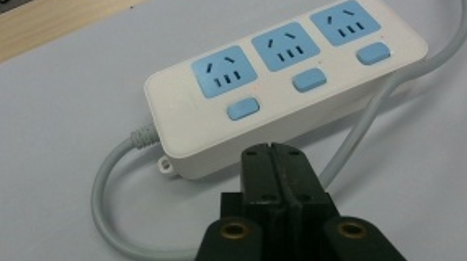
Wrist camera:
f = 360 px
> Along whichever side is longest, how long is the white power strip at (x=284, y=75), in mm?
165 mm
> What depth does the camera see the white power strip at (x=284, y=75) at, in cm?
20.9 cm
